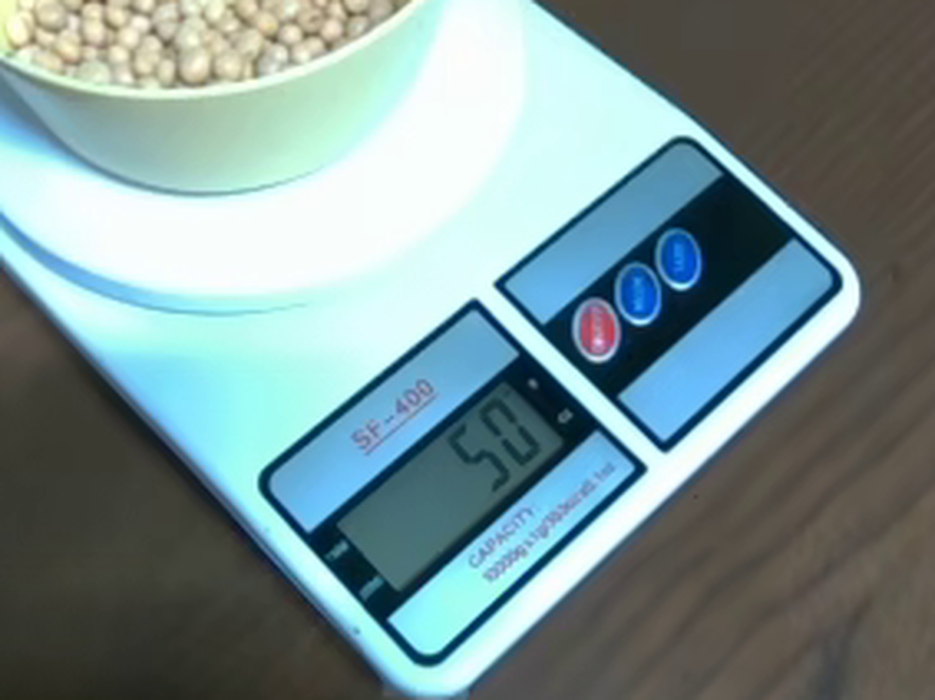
Could you tell me the width of the display in cm? 2.1 cm
Depth reading at the pale yellow-green round bowl in cm? 21.3 cm
What's the real length of the display, longest dimension in cm? 5.0 cm
Can you estimate how far the display near (490, 450) is from the pale yellow-green round bowl near (242, 137) in cm? 8.3 cm
